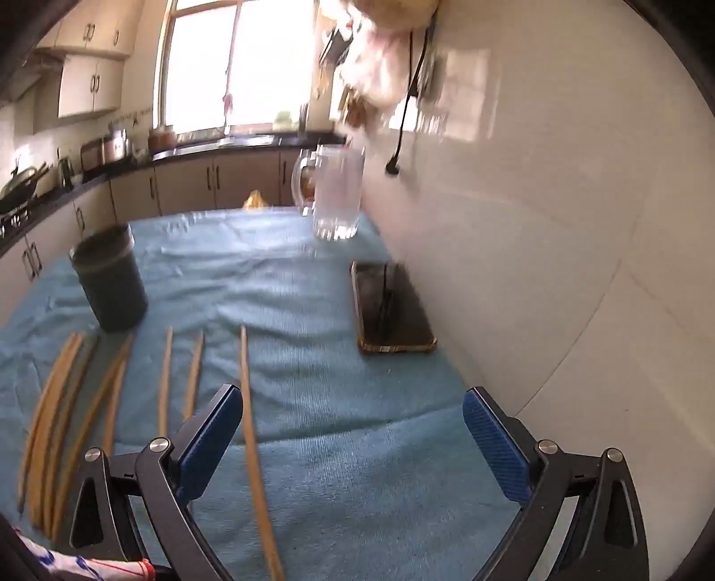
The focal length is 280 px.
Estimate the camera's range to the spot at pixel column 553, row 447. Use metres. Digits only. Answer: 0.061
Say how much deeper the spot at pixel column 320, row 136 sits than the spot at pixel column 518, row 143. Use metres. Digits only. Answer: 1.222
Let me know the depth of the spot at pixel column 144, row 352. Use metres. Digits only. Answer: 0.221
